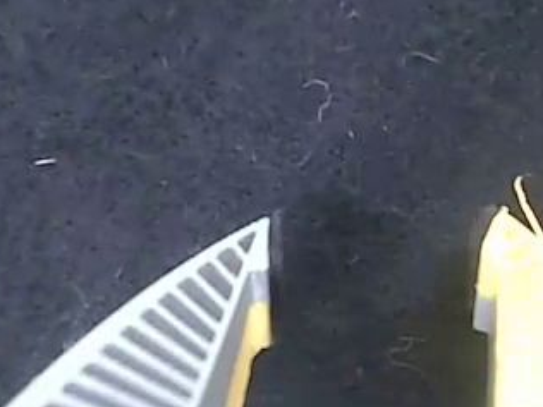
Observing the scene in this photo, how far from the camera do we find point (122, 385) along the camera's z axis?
9.3 cm

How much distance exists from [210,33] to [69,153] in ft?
0.100

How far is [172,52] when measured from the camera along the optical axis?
12.7 centimetres

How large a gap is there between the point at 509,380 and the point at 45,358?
8.0 centimetres

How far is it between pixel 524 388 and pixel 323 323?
50 millimetres

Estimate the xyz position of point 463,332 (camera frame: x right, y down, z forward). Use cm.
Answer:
(3.3, 2.2, 13.7)

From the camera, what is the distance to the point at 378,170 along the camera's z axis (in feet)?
0.426

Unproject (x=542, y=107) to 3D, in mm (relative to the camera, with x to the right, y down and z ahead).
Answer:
(46, -16, 129)

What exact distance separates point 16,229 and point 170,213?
2.6 cm

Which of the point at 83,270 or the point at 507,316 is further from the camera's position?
the point at 83,270

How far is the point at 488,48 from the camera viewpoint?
127 millimetres

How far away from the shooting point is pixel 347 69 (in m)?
0.126

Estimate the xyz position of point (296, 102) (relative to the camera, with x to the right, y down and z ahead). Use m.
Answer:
(0.004, -0.017, 0.127)

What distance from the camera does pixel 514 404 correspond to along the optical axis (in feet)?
0.287

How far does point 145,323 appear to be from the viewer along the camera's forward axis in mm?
103

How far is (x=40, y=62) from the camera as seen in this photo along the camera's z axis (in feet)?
0.421

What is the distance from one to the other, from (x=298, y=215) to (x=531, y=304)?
42mm

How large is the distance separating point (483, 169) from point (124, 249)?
62 mm

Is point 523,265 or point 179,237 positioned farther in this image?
point 179,237

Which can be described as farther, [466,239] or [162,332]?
[466,239]

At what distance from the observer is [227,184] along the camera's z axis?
5.13 inches
